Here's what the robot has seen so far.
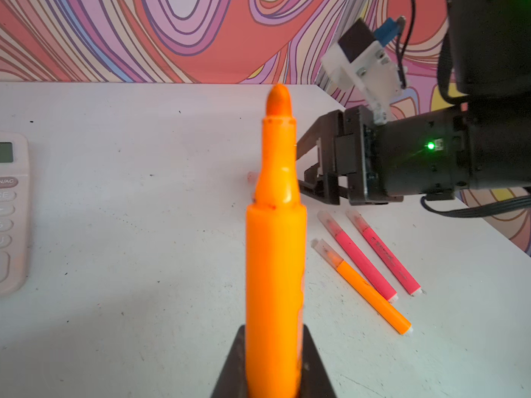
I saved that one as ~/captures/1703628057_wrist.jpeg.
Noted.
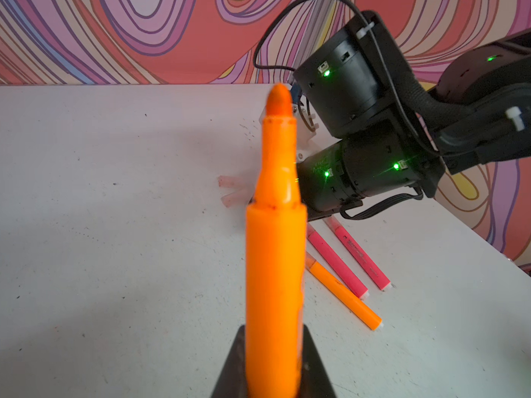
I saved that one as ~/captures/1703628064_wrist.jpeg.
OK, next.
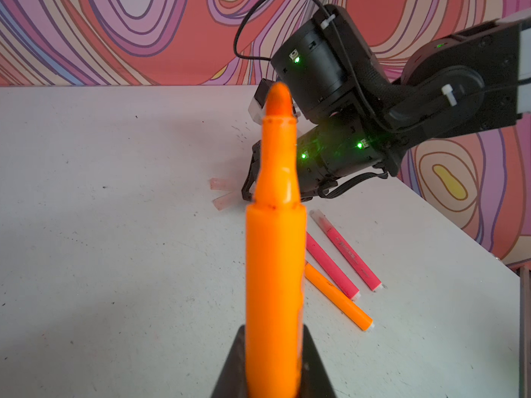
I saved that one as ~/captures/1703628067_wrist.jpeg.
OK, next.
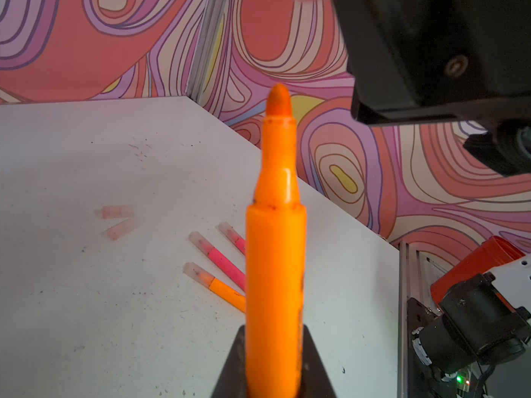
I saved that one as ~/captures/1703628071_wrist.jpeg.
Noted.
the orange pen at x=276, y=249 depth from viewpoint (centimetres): 5.9
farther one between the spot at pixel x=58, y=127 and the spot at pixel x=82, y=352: spot at pixel x=58, y=127
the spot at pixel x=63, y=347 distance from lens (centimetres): 22.7
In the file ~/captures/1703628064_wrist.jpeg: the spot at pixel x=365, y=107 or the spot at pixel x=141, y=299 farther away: spot at pixel x=141, y=299
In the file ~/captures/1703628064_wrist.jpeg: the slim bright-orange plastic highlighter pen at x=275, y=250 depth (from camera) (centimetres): 6.0
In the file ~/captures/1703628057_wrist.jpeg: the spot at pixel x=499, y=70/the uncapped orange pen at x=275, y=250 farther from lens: spot at pixel x=499, y=70
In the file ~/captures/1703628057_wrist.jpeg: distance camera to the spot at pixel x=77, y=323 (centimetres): 20.0
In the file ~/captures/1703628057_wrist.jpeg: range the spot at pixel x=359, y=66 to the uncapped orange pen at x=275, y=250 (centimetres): 20.7
